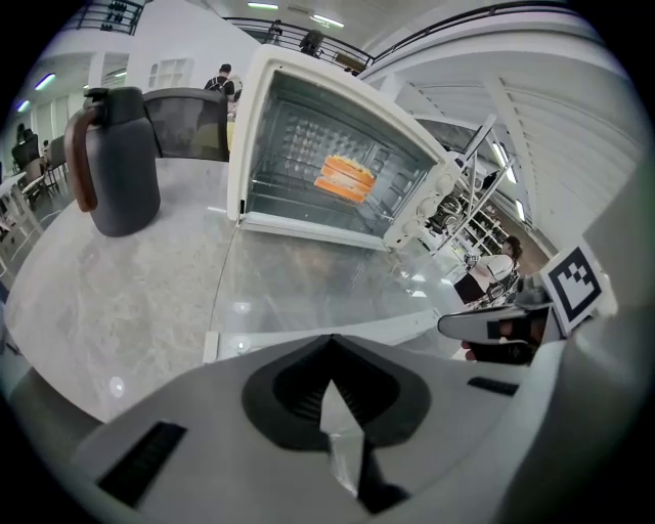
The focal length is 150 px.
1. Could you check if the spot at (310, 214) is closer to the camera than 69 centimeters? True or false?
True.
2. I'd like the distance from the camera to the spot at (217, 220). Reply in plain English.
The camera is 25 centimeters from the spot at (217, 220).
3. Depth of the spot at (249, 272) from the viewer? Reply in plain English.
About 21 centimeters.
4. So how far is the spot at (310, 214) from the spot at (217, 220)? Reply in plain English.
roughly 19 centimeters
